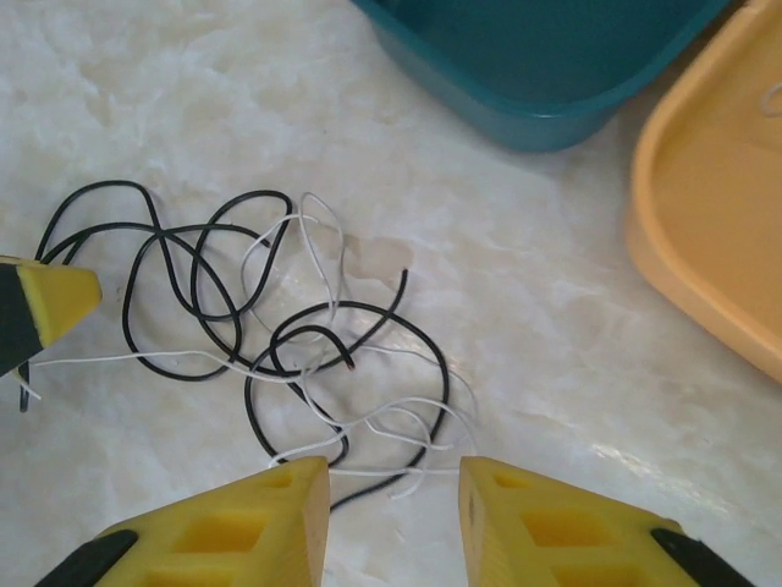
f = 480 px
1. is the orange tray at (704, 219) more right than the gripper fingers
Yes.
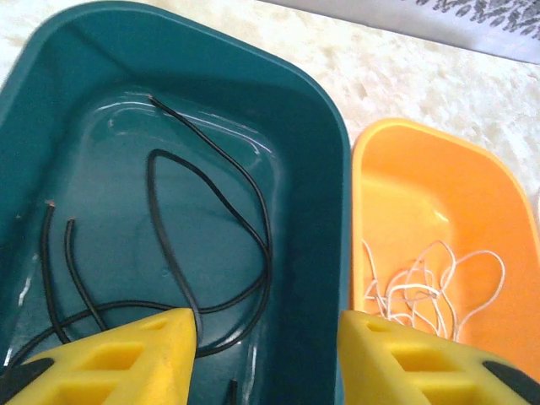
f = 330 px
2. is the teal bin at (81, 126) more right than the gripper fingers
No.
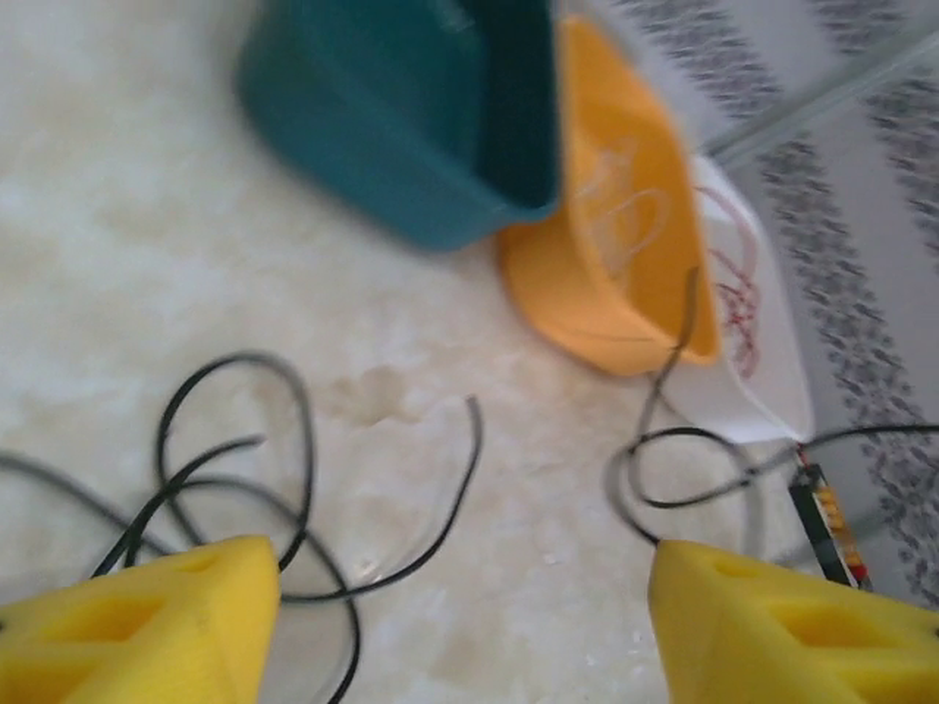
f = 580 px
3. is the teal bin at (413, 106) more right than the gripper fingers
No.
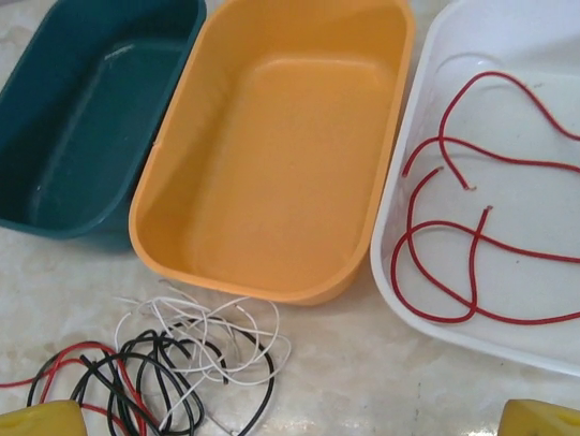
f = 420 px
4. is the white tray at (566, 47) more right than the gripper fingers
Yes.
